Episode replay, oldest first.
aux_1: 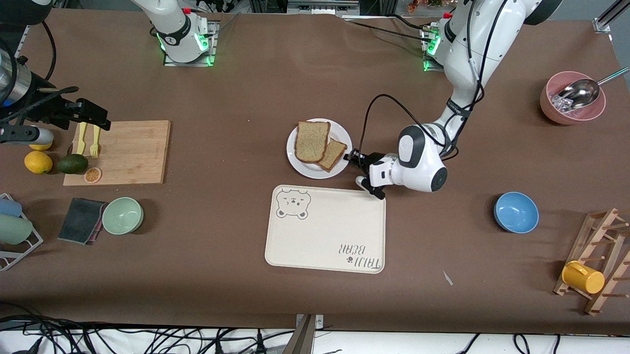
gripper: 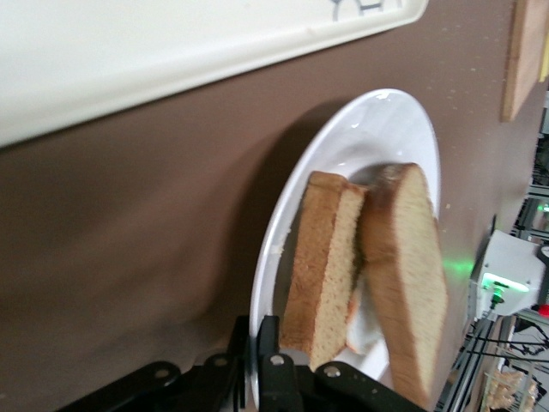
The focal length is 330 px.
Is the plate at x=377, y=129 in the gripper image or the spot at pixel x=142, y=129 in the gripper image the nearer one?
The spot at pixel x=142, y=129 in the gripper image is closer to the camera.
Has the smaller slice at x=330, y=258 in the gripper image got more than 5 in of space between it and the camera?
Yes.
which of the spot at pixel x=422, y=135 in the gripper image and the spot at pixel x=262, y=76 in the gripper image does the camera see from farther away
I'd go with the spot at pixel x=422, y=135 in the gripper image.
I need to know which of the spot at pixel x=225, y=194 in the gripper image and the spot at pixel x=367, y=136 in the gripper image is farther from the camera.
That would be the spot at pixel x=367, y=136 in the gripper image.
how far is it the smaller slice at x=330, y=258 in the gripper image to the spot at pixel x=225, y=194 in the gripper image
I get 2.2 in.
